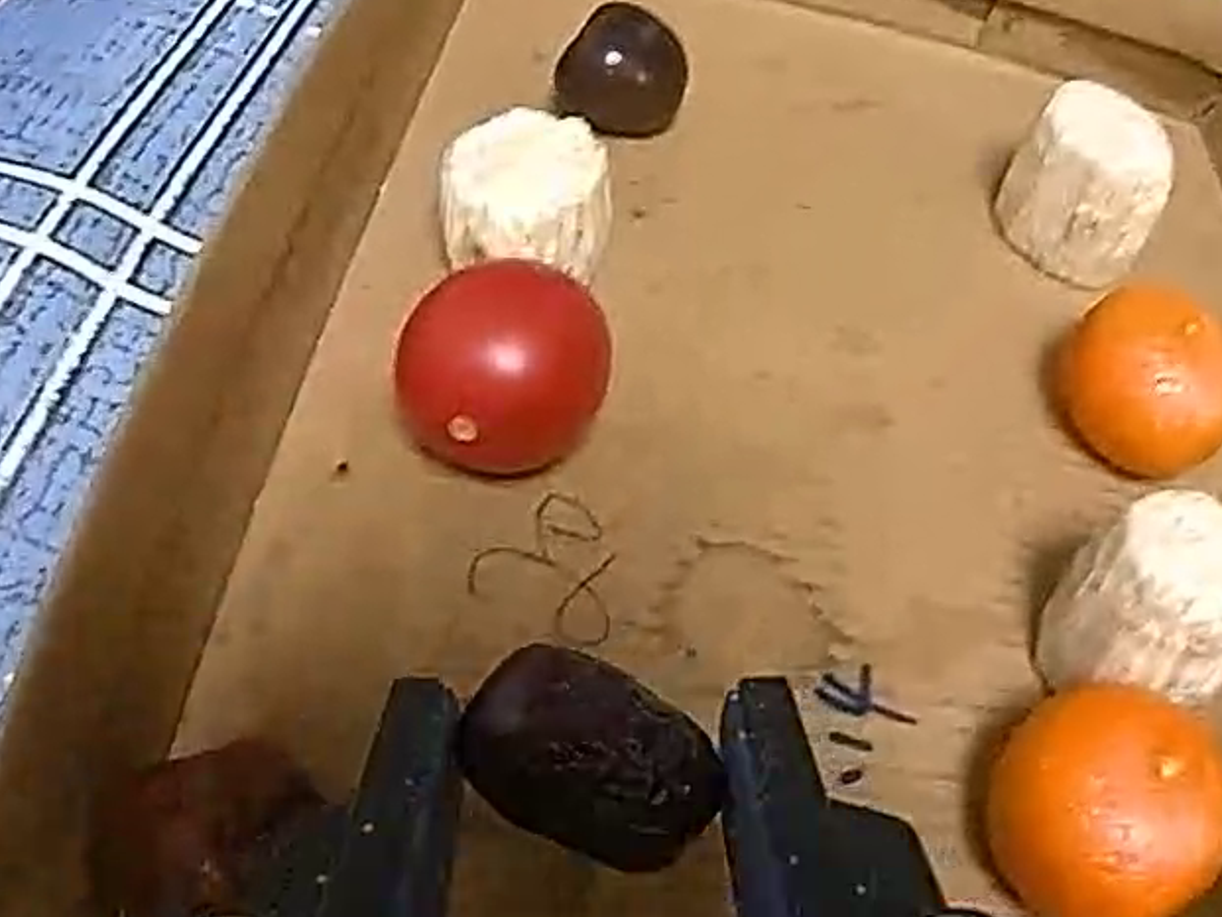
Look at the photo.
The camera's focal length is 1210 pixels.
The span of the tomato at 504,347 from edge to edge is 3.0 centimeters.
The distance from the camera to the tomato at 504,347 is 16.3 centimeters.
